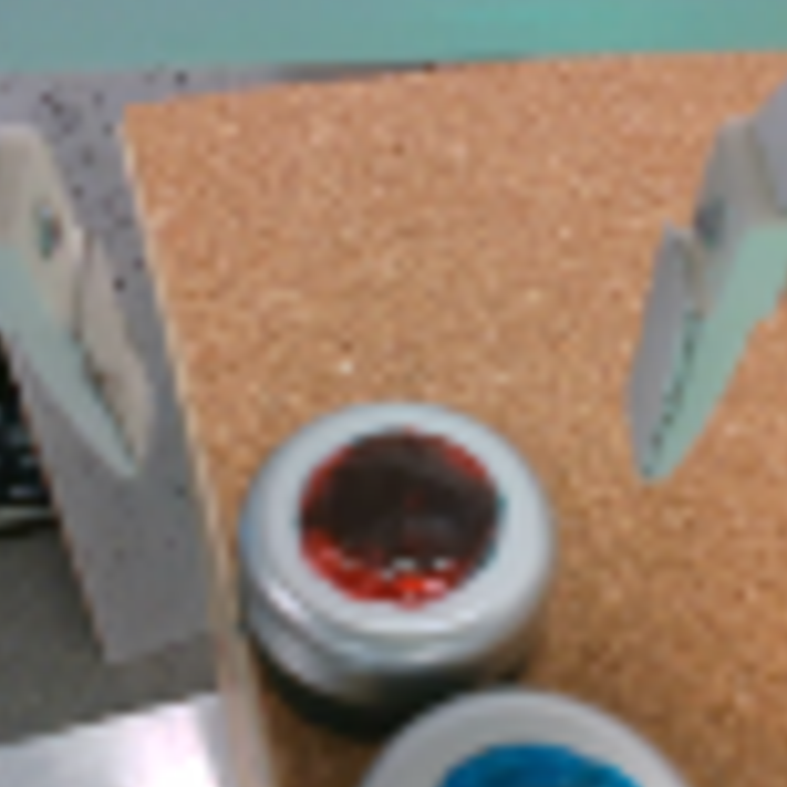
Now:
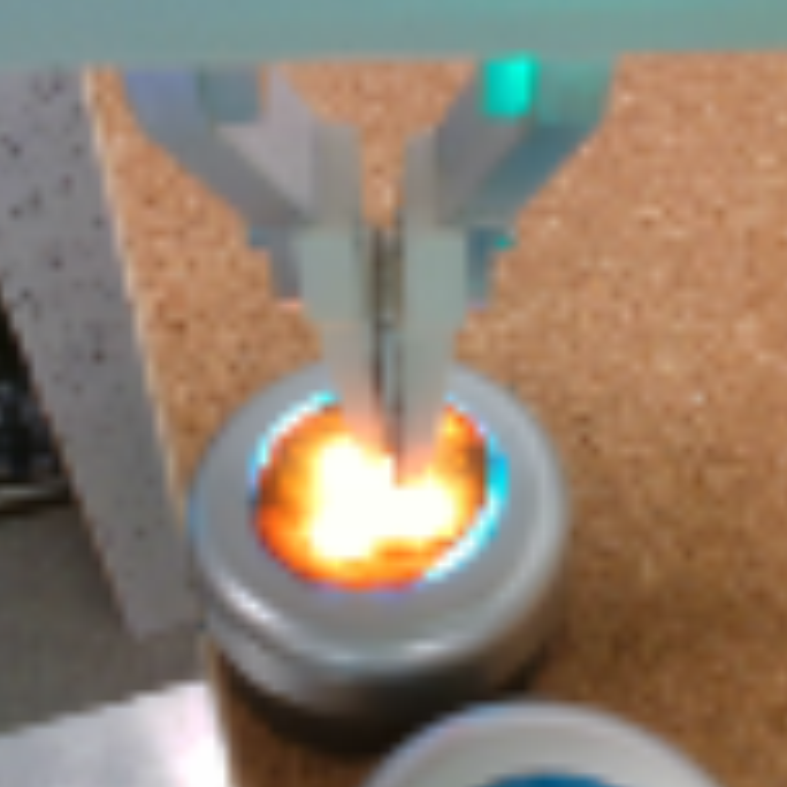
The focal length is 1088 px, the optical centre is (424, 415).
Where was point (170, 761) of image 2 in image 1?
[160, 774]
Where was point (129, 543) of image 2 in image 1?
[109, 568]
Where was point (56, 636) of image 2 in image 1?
[32, 659]
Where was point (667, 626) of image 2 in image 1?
[628, 638]
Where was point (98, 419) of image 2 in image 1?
[85, 445]
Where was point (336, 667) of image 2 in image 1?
[362, 660]
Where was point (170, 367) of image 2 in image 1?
[212, 410]
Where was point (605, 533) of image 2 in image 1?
[578, 560]
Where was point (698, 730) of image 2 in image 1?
[651, 723]
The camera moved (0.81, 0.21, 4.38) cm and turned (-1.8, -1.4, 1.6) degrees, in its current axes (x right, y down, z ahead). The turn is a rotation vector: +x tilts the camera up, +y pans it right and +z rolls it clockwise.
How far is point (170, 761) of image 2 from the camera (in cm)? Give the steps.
Match in image 1: (160, 774)
Lens distortion: small
With the camera's turn undone = (160, 774) rotated by (1.8, 1.4, -1.6) degrees = (200, 741)
Shift in x = 200 - 170 = 30 px
Pixels from centre = 200 - 424 = -224 px
Depth = (focal length * move right - pixels from centre * move ahead) / shift = (1088 * 0.81 - (-224) * 4.38) / 30 = (881.28 - (-981.12)) / 30 = 1862.4 / 30 = 62.1 cm
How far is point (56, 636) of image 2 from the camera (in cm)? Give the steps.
Match in image 1: (32, 659)
Lens distortion: small
With the camera's turn undone = (32, 659) rotated by (1.8, 1.4, -1.6) degrees = (71, 632)
Shift in x = 71 - 56 = 15 px
Pixels from centre = 71 - 424 = -353 px
Depth = (focal length * move right - pixels from centre * move ahead) / shift = (1088 * 0.81 - (-353) * 4.38) / 15 = (881.28 - (-1546.14)) / 15 = 2427.42 / 15 = 161.8 cm
